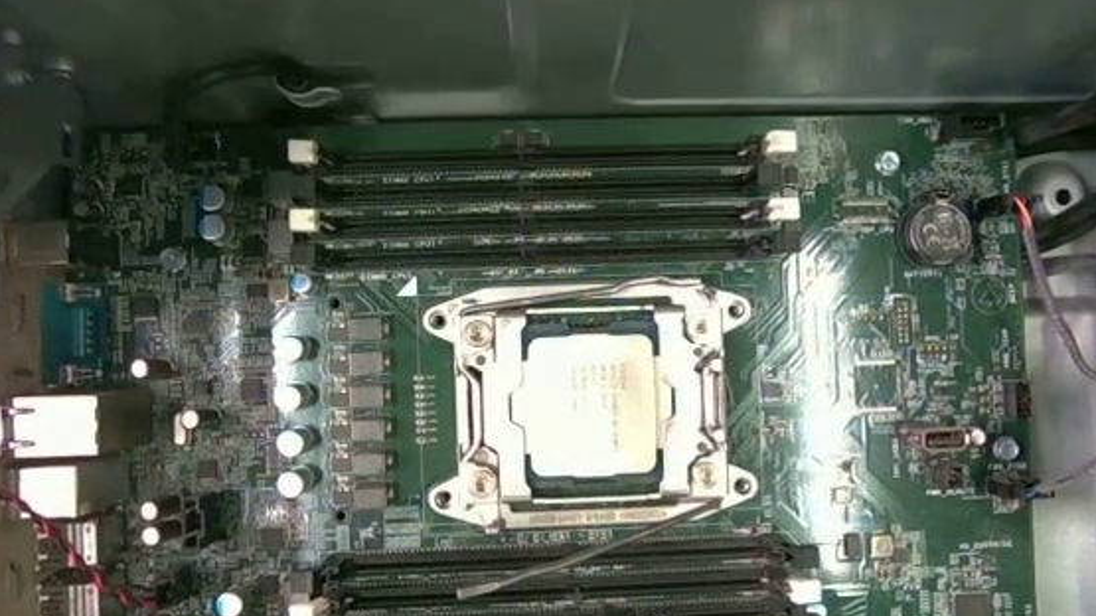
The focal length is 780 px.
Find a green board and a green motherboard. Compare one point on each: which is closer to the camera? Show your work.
Green board: at (865, 348), depth ~ 25.2 cm
Green motherboard: at (301, 259), depth ~ 22.8 cm
Depths: 22.8 < 25.2
Answer: green motherboard
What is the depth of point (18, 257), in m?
0.216
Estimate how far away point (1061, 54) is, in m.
0.214
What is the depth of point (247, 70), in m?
0.204
